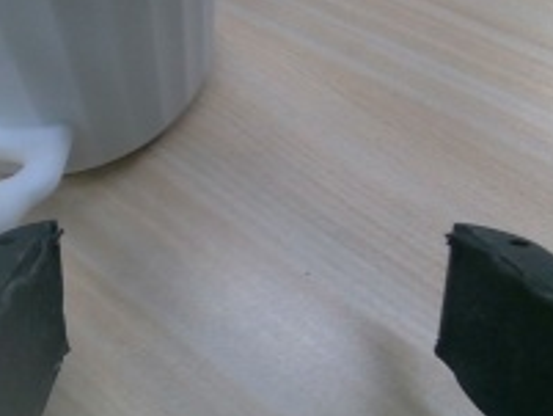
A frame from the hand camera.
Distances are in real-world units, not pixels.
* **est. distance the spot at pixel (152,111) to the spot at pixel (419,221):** 0.065 meters
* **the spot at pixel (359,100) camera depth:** 0.157 meters
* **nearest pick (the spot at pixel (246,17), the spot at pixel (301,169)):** the spot at pixel (301,169)
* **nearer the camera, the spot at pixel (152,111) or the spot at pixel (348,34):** the spot at pixel (152,111)
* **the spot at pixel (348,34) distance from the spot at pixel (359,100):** 0.023 meters
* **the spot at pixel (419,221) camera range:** 0.141 meters
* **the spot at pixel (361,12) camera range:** 0.173 meters
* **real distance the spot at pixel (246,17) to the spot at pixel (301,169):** 0.052 meters
